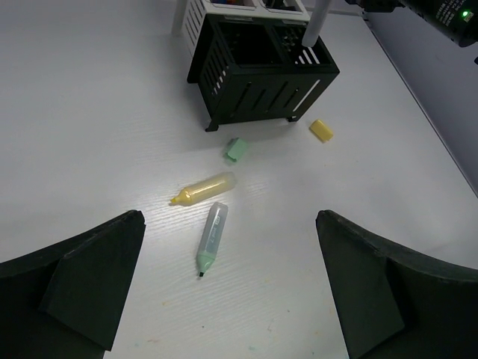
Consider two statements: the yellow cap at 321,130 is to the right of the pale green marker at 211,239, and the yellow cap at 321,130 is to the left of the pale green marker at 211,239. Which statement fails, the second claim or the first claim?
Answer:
the second claim
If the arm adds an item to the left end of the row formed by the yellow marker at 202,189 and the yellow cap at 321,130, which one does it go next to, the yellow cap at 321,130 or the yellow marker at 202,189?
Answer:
the yellow marker
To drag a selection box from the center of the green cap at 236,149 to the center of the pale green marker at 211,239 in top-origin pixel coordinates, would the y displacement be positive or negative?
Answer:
positive
